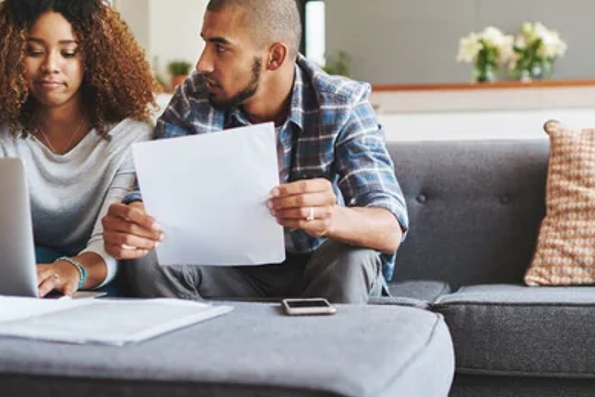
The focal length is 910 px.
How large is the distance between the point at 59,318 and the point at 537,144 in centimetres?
145

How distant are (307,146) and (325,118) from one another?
0.23 ft

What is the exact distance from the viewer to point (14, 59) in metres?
1.96

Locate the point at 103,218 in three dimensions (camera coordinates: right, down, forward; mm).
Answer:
(-356, 37, 1658)

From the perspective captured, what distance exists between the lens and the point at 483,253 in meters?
2.22

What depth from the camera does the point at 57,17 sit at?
1996mm

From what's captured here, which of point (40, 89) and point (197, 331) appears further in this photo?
point (40, 89)

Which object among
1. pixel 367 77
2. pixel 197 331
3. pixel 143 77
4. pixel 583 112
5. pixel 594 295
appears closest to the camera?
pixel 197 331

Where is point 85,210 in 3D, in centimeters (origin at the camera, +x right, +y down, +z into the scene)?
(-46, 3, 196)

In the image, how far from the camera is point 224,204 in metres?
1.49

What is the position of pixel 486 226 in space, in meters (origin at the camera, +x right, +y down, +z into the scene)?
(0.46, 0.07, 2.23)

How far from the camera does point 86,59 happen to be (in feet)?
6.68

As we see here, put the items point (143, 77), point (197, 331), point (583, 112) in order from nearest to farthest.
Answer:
point (197, 331), point (143, 77), point (583, 112)

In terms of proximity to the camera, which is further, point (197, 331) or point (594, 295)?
point (594, 295)

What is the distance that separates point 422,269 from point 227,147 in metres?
0.95

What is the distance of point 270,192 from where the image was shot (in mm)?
1474

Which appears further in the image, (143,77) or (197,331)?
(143,77)

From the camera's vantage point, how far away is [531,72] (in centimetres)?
574

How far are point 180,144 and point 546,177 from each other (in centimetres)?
113

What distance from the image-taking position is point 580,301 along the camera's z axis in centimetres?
168

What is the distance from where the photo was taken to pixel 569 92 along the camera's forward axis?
5.66 metres

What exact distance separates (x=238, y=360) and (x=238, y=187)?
533 mm

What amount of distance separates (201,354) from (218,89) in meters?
0.96
